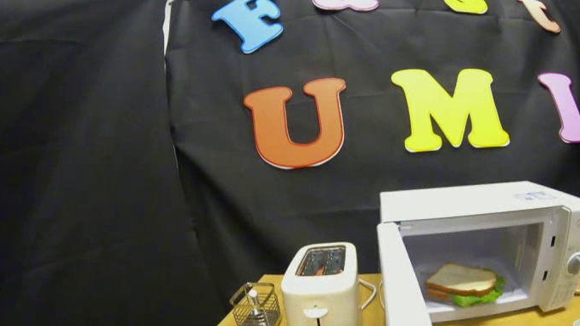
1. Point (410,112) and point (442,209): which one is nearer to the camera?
point (442,209)
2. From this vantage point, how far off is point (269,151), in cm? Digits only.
75.3
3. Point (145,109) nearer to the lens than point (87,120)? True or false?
false
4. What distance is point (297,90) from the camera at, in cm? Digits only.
75.6
